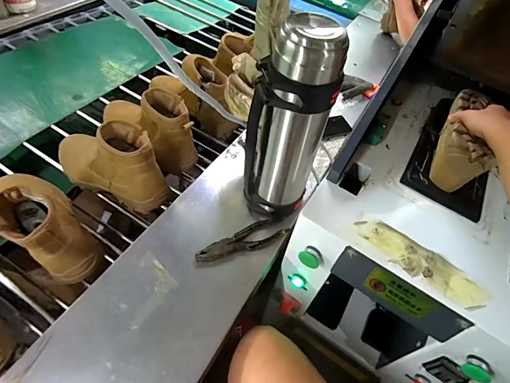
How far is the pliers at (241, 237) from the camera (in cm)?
61.9
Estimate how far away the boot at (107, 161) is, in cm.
65.3
